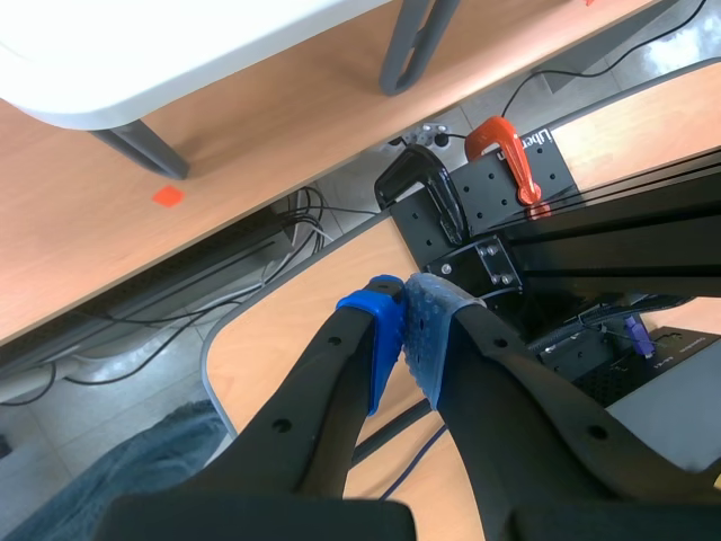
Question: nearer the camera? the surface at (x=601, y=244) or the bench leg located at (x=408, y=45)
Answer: surface at (x=601, y=244)

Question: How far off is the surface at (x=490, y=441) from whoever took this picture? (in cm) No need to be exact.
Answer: 9

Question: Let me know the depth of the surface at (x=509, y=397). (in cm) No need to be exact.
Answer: 8

